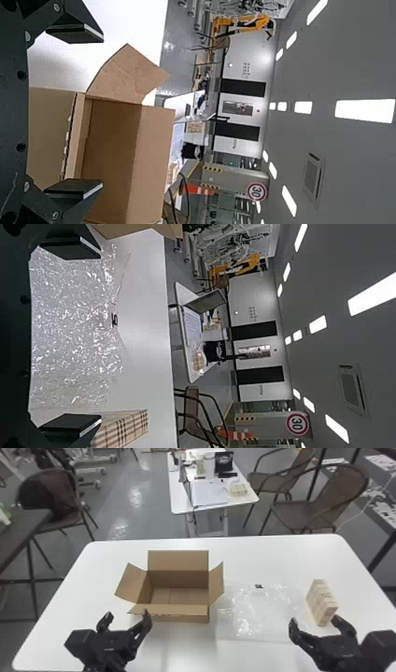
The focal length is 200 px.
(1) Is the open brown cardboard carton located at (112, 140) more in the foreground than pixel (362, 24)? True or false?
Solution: true
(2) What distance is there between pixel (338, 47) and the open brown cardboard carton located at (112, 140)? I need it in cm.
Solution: about 447 centimeters
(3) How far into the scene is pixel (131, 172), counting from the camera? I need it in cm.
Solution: about 34 centimeters
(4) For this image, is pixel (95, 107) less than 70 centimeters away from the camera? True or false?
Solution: true
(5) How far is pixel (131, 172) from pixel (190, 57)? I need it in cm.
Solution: about 404 centimeters
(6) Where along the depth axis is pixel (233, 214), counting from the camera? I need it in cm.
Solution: about 1149 centimeters
